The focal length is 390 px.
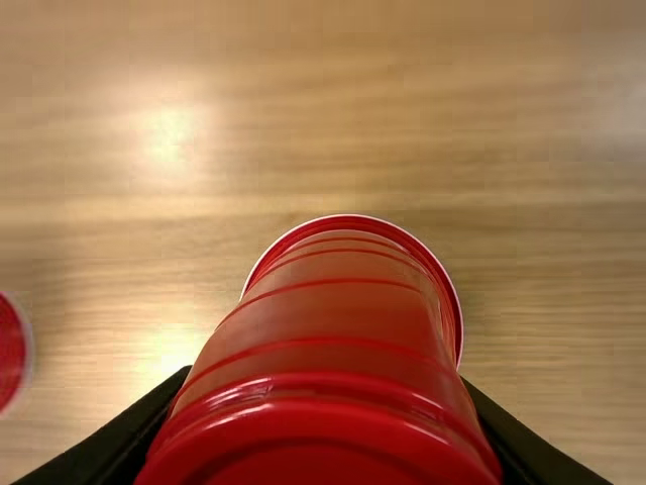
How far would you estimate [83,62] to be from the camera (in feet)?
0.837

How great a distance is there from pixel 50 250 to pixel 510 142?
0.960 ft

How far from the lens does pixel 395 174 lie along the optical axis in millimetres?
231

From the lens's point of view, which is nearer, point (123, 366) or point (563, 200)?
point (563, 200)

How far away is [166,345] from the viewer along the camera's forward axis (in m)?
0.241

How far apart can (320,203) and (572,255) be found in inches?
5.76

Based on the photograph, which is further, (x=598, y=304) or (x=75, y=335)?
(x=75, y=335)

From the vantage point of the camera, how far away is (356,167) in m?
0.234

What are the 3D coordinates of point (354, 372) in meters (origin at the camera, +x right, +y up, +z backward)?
(0.006, -0.019, -0.058)

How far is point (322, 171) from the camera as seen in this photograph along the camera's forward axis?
0.774ft

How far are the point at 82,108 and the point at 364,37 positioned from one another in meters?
0.187

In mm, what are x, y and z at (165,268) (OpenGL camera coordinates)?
(-94, -15, -243)

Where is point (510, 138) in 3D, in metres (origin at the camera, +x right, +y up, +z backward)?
(0.112, 0.061, -0.225)

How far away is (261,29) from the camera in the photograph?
0.243 meters

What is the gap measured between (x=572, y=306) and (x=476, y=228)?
68 mm

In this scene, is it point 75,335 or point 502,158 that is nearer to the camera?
point 502,158

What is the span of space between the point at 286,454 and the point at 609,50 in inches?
10.95

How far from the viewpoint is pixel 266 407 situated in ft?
0.177

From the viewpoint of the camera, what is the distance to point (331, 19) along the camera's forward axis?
9.42 inches

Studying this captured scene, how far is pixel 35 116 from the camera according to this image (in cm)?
25.7

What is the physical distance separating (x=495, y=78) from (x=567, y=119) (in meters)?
0.048
